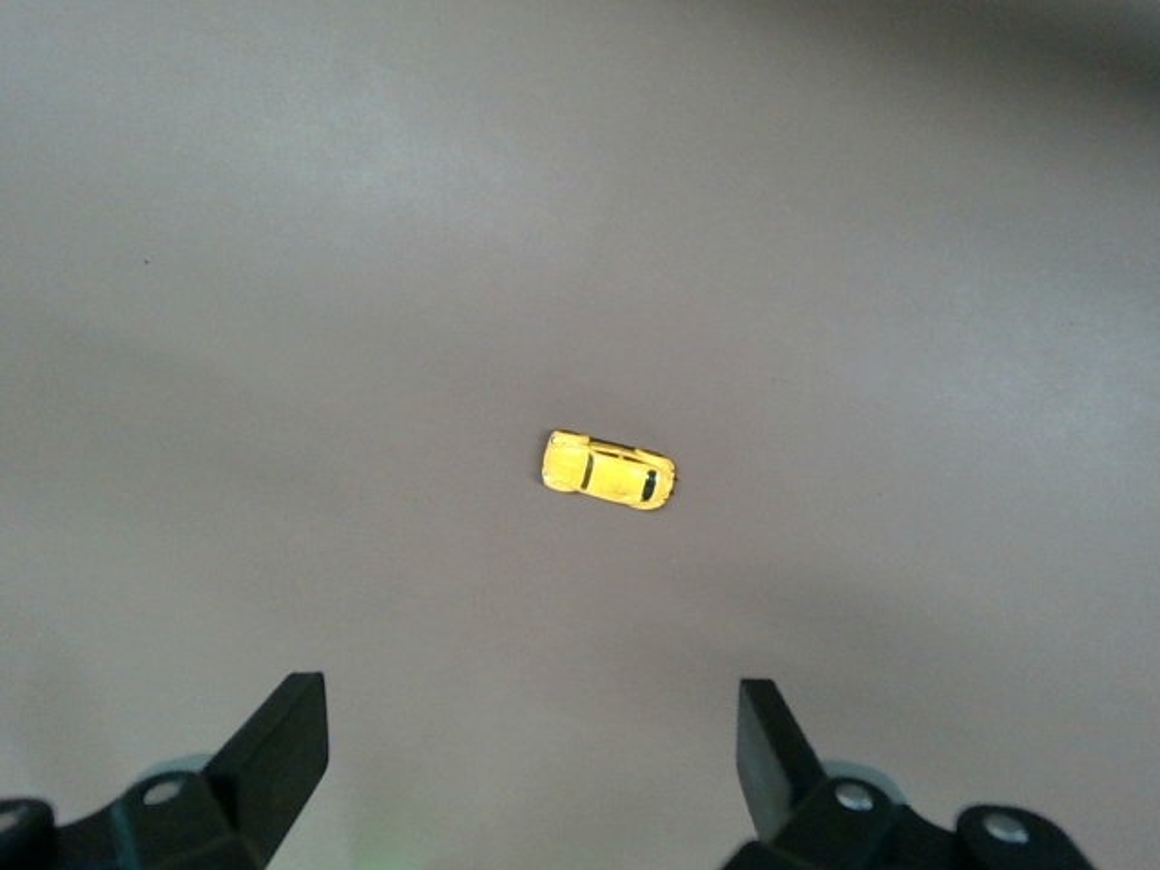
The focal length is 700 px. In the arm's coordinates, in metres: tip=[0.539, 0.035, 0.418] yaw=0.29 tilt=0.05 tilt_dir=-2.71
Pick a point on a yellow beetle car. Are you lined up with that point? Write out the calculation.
Yellow beetle car: at (613, 472)
Where the gripper would land: (592, 451)
Error right in the image ≈ 0.017 m
Error up in the image ≈ -0.017 m
Image right, in the arm's axes = (cos(yaw), sin(yaw)) = (cos(0.29), sin(0.29)) = (0.958, 0.286)
Image up, in the arm's axes = (-sin(yaw), cos(yaw)) = (-0.286, 0.958)
Move = error right · image right + error up · image up = 0.017 · (0.958, 0.286) + (-0.017) · (-0.286, 0.958) = (0.021, -0.011) m
Goal = tip + move = (0.539, 0.035) + (0.021, -0.011) = (0.560, 0.024) m
Length of the move = √(0.021² + (-0.011)²) = 0.024 m
Lined up (within 0.02 m)? 0.024 ≥ 0.02, so no
